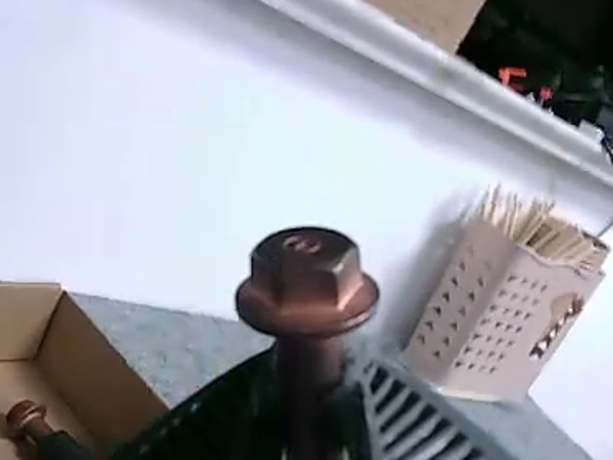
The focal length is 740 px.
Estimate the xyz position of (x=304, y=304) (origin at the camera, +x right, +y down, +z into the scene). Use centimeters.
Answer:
(0.0, 1.1, 11.1)

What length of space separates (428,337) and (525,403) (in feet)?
0.601

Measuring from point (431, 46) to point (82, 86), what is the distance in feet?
0.874

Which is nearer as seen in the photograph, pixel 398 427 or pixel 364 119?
pixel 398 427

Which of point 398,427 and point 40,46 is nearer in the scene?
point 398,427

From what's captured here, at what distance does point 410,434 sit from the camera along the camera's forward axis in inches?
4.12

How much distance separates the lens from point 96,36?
0.462 metres

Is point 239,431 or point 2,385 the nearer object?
point 239,431

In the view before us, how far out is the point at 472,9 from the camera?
0.608 meters

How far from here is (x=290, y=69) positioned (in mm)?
542

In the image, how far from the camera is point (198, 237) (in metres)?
0.568

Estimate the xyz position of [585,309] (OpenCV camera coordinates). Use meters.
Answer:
(0.323, 0.092, 0.847)

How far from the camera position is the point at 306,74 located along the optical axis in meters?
0.549

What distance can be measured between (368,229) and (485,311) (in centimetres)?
13.8

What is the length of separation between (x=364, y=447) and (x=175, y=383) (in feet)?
1.366

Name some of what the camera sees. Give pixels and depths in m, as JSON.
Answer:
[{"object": "copper bolt", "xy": [308, 404], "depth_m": 0.116}]

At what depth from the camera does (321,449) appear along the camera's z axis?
11.6cm

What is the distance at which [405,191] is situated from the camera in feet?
2.148
